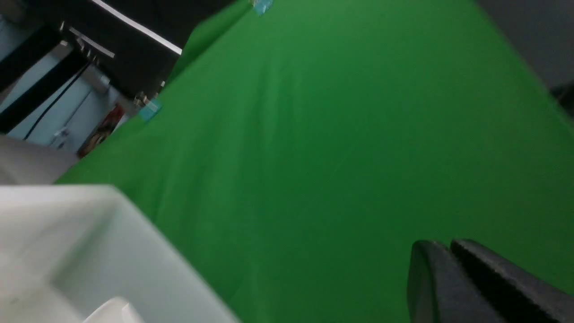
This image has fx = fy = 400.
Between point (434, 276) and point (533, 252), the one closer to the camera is point (434, 276).
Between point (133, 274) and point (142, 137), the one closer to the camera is point (133, 274).
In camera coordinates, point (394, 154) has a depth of 704 mm.
